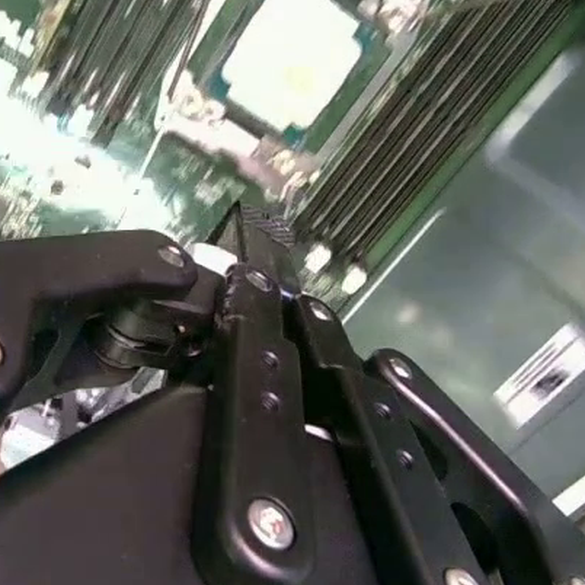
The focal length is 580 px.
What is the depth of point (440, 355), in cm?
21.3
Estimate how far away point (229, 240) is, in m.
0.159
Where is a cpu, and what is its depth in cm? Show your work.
Position in the image: (290, 56)
Edge pixels: (254, 114), (331, 2)
Size in pixels = √((331 - 254)² + (114 - 2)²) = 136 px
Real size ≈ 5.1 cm
Distance = focal length × real size / size in pixels = 580 × 5.1 / 136 = 21.8 cm
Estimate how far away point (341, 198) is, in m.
0.257
